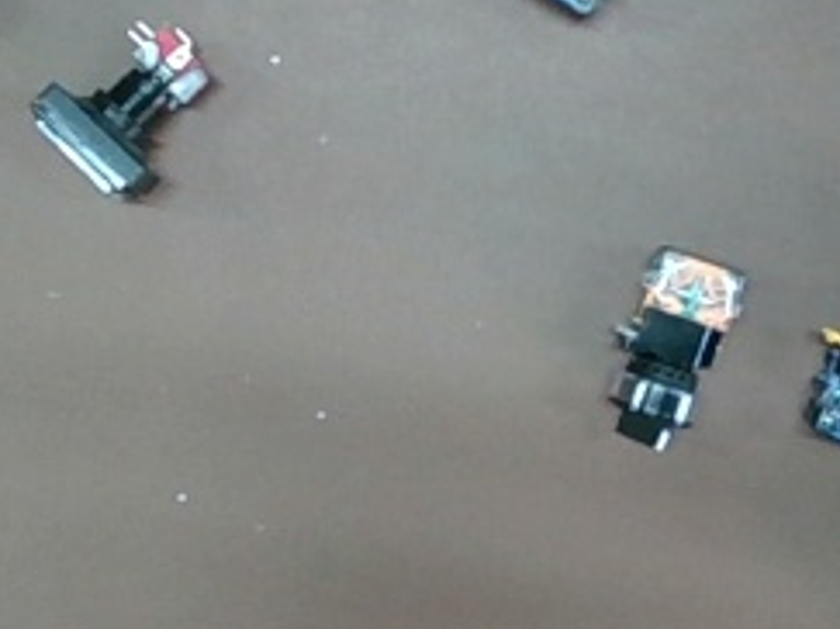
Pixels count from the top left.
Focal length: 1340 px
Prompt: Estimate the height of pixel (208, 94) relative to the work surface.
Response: It's 0.0 centimetres up.

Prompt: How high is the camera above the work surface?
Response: The camera is at 54.0 centimetres.

